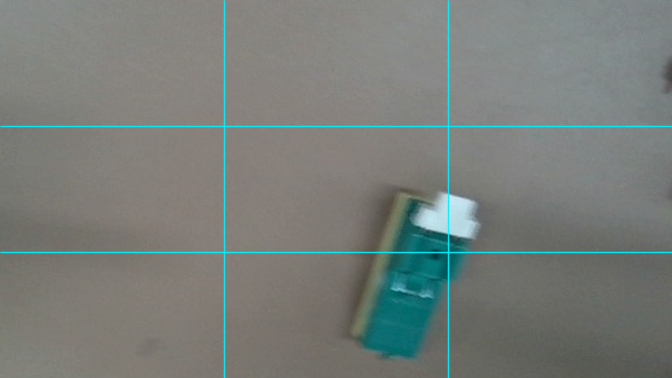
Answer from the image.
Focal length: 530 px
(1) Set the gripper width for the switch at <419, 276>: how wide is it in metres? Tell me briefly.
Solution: roughly 0.06 meters
